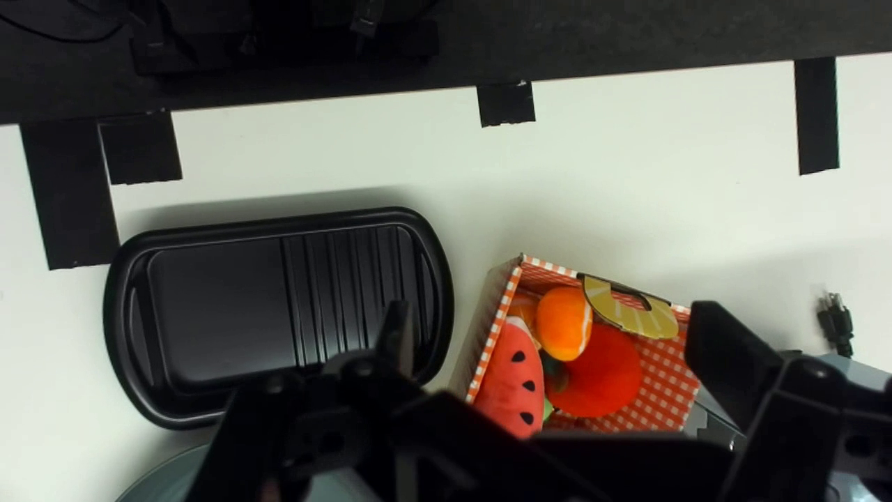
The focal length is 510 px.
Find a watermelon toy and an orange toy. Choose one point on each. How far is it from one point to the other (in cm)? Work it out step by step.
Watermelon toy: pixel (515, 383), depth ~ 35.9 cm
Orange toy: pixel (562, 324), depth ~ 37.9 cm
Offset in the image plane ~ 5.4 cm
Depth offset = 37.9 - 35.9 = 2.0 cm
Total distance = sqrt(offset in the image plane**2 + depth offset**2) = sqrt(5.4**2 + 2.0**2) = 5.8 cm
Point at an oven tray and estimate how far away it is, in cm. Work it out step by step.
Pixel: (224, 314)
Opposite edges: (104, 337), (454, 302)
Span in pixels = sqrt((454 - 104)**2 + (337 - 302)**2) = 352 px
Actual span ~ 26.1 cm
Distance from the camera = focal length * actual span / span in pixels = 510 * 26.1 / 352 = 37.8 cm
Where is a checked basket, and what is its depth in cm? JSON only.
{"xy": [658, 397], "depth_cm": 40.8}
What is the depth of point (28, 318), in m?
0.385
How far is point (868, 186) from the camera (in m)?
0.529
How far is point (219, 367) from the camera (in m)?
0.419
